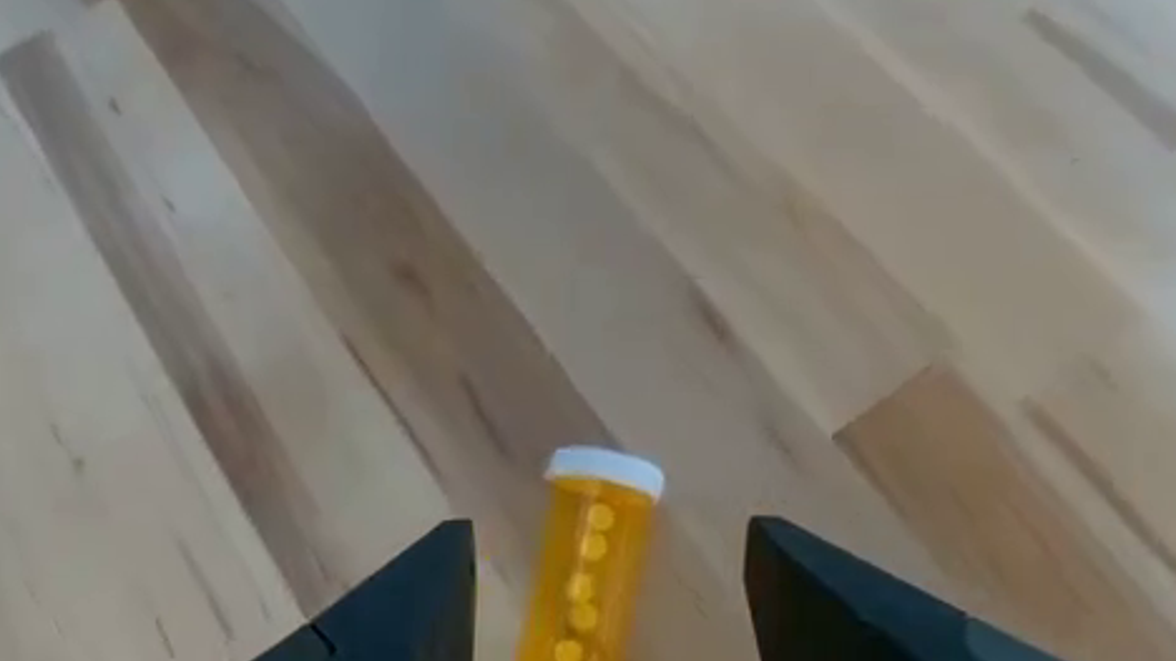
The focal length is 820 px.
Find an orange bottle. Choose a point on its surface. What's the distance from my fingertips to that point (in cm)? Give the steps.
Where the fingertips would meet: at (625, 549), depth ≈ 10.9 cm
Orange bottle: at (584, 594), depth ≈ 18.7 cm
Ahead = object depth − fingertip depth = 18.7 − 10.9 = 7.8 cm
Right of the fingertips ≈ -0.2 cm
Down from the fingertips ≈ 2.4 cm
Total distance = √(ahead² + right² + down²) = √(7.8² + (-0.2)² + 2.4²) = 8.2 cm
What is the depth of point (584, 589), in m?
0.187
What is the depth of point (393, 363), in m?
0.216
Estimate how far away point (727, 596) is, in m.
0.193
